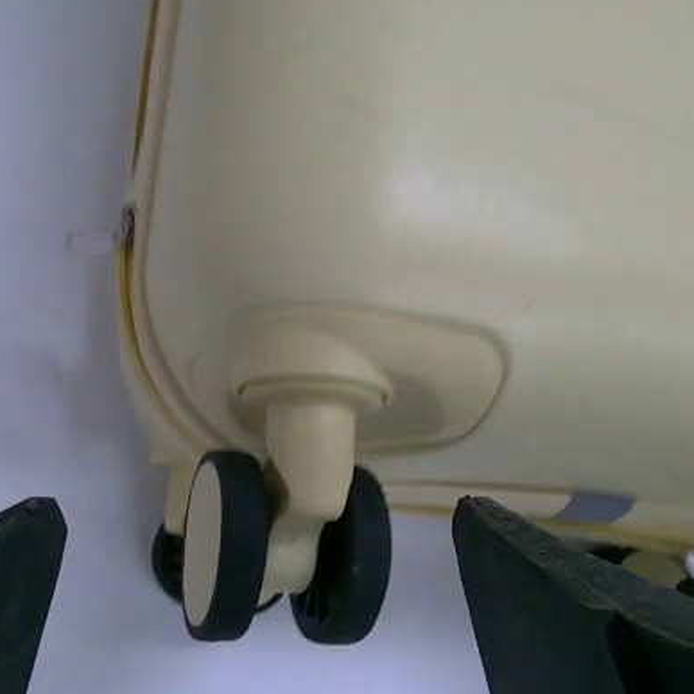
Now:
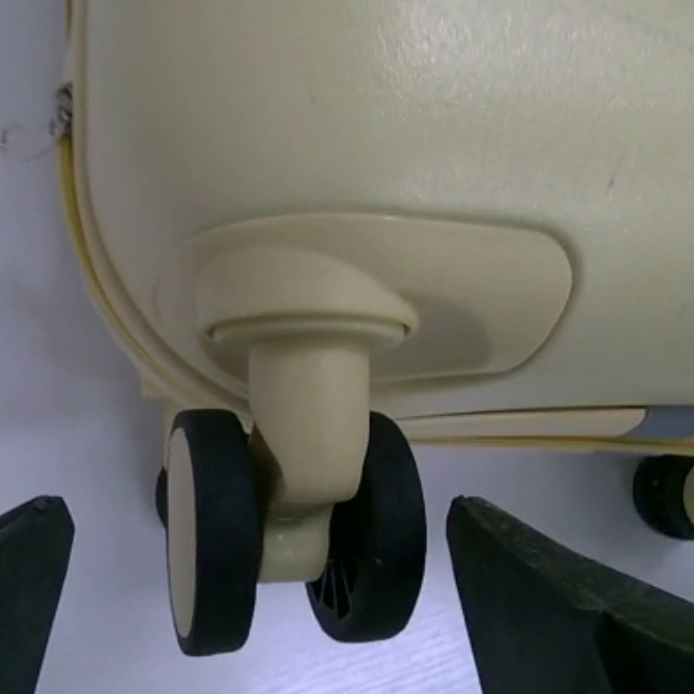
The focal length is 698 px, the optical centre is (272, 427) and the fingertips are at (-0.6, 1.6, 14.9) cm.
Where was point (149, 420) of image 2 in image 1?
[153, 485]
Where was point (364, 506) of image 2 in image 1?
[347, 527]
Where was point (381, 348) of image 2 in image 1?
[364, 412]
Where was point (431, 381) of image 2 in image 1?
[397, 447]
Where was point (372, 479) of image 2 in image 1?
[353, 507]
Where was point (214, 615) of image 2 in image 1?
[229, 599]
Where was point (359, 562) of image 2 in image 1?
[340, 572]
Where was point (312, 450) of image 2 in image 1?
[312, 477]
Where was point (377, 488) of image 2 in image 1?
[357, 513]
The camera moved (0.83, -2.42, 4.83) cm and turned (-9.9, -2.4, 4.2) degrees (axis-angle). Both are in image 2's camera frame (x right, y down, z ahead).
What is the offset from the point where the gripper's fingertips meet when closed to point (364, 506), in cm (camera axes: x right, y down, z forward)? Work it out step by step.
Same point in image 1: (347, 527)
Lens distortion: small
With the camera's turn undone = (347, 527) rotated by (9.9, 2.4, -4.2) degrees = (379, 399)
Parallax in y = 399 − 506 = -107 px
Pixels from centre = 399 − 427 = -28 px
Depth = (focal length × move down − pixels from centre × move ahead) / parallax = (698 × (-2.42) − (-28) × 4.83) / (-107) = (-1689.16 − (-135.24)) / (-107) = -1553.92 / (-107) = 14.5 cm
Right of the camera = (x − centre x) × depth / focal length = (364 − 272) × 14.5 / 698 = 1.9 cm
Down from the camera = (y − centre y) × depth / focal length = (506 − 427) × 14.5 / 698 = 1.6 cm
Offset = (right, down, depth) − fingertips = (1.9, 1.6, 14.5) − (-0.6, 1.6, 14.9) = (2.5, 0.0, -0.4) cm
Between the fingers? maybe
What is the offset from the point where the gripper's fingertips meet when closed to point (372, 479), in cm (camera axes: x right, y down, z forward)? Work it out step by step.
Same point in image 1: (353, 507)
Lens distortion: small
With the camera's turn undone = (353, 507) rotated by (9.9, 2.4, -4.2) degrees = (384, 379)
Parallax in y = 379 − 479 = -100 px
Pixels from centre = 379 − 427 = -48 px
Depth = (focal length × move down − pixels from centre × move ahead) / parallax = (698 × (-2.42) − (-48) × 4.83) / (-100) = (-1689.16 − (-231.84)) / (-100) = -1457.32 / (-100) = 14.6 cm
Right of the camera = (x − centre x) × depth / focal length = (372 − 272) × 14.6 / 698 = 2.1 cm
Down from the camera = (y − centre y) × depth / focal length = (479 − 427) × 14.6 / 698 = 1.1 cm
Offset = (right, down, depth) − fingertips = (2.1, 1.1, 14.6) − (-0.6, 1.6, 14.9) = (2.7, -0.5, -0.3) cm
Between the fingers? maybe
